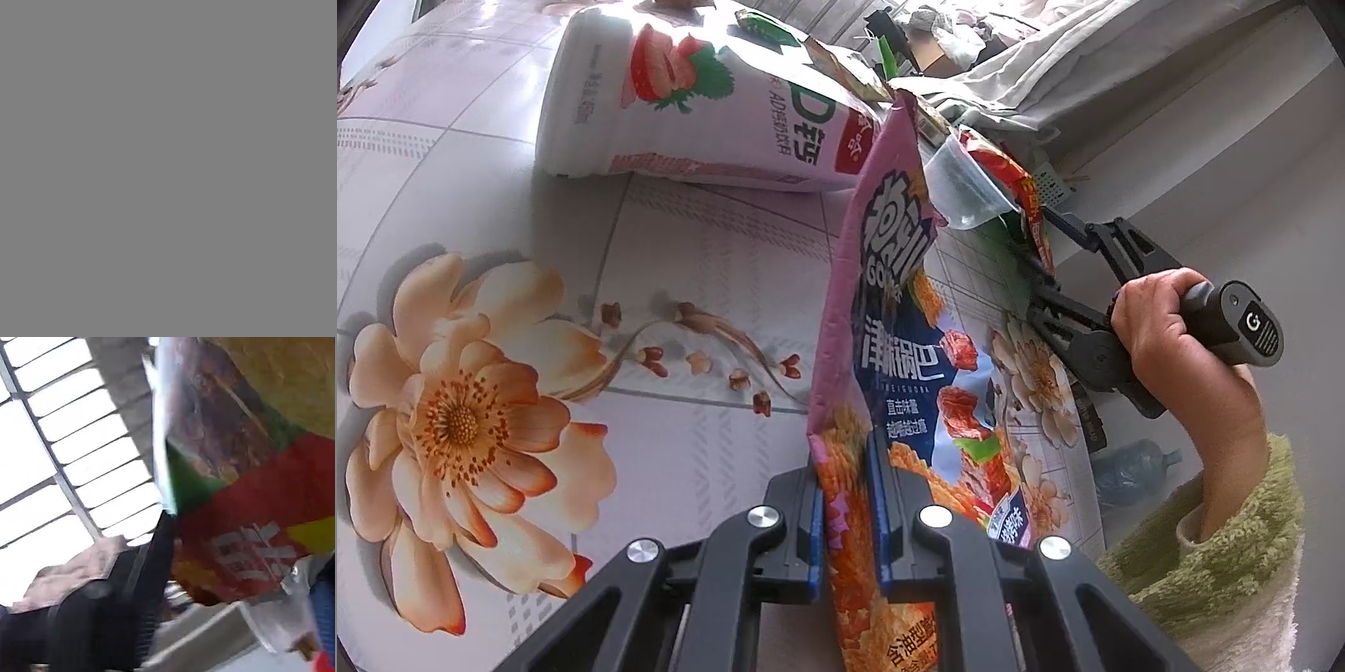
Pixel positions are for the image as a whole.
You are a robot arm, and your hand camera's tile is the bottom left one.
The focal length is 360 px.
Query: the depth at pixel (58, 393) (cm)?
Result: 182
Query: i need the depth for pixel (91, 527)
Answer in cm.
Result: 221
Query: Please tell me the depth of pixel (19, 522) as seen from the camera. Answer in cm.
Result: 220
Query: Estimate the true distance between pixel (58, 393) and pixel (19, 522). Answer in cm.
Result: 87
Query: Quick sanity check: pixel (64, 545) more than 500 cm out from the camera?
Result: nope
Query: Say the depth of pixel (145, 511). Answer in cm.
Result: 223
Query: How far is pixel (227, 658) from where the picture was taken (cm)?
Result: 133
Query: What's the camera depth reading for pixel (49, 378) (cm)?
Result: 178
